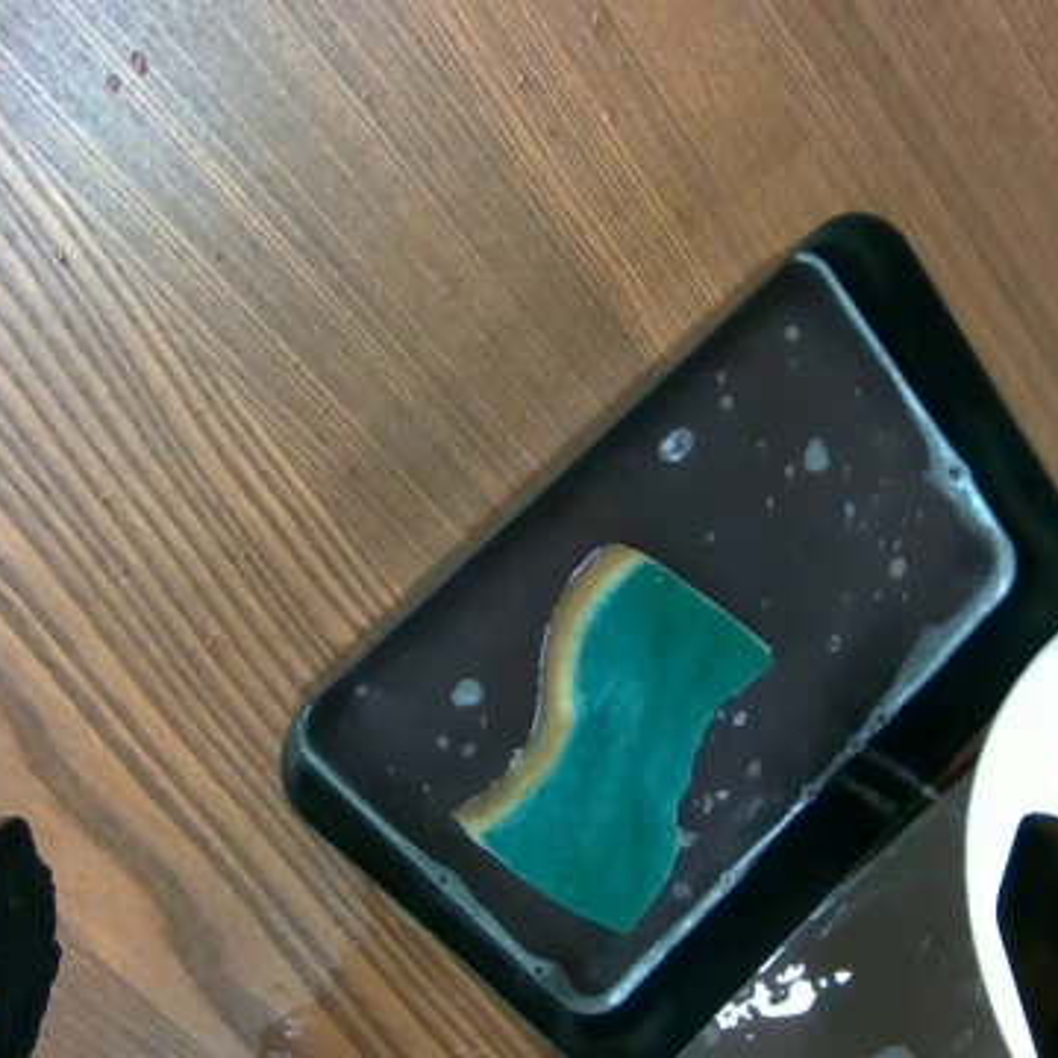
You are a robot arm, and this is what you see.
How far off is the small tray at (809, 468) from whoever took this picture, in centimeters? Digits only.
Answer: 35.5
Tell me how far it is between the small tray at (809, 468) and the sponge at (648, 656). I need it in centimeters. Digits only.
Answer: 9.3
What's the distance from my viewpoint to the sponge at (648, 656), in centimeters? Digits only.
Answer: 34.2
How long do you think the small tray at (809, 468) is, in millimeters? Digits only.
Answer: 276
